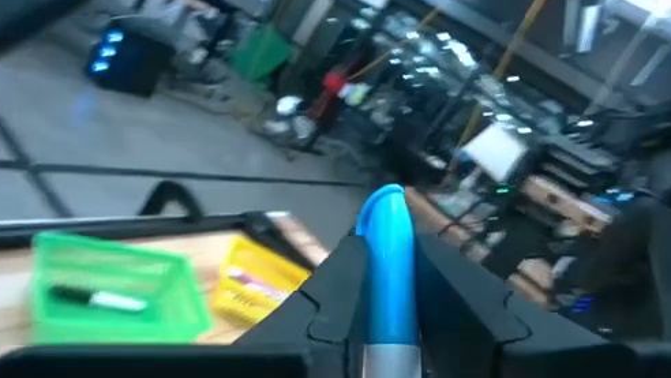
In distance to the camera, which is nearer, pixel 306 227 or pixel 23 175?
pixel 23 175

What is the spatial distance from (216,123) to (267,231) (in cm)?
363.1

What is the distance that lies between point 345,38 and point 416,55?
31.66 inches

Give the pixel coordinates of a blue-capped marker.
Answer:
(388,273)

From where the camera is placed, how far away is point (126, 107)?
3366 millimetres

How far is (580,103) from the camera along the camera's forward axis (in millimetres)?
3912

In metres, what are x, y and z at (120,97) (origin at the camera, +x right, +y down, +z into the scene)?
(-1.659, -0.709, 3.457)

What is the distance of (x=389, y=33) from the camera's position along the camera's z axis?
181.07 inches

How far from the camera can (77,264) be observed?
45.0 cm

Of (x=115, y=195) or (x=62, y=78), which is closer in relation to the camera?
(x=115, y=195)

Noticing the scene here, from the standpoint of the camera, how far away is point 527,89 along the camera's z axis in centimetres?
410.0

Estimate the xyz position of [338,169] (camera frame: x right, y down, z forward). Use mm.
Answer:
(42, -212, 4848)

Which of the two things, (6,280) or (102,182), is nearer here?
(6,280)

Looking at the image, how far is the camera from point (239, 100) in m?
4.860

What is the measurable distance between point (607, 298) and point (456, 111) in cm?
427.3

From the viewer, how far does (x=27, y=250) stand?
0.471m

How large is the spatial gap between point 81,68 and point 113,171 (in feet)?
4.943

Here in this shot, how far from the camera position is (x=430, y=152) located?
4.215 m
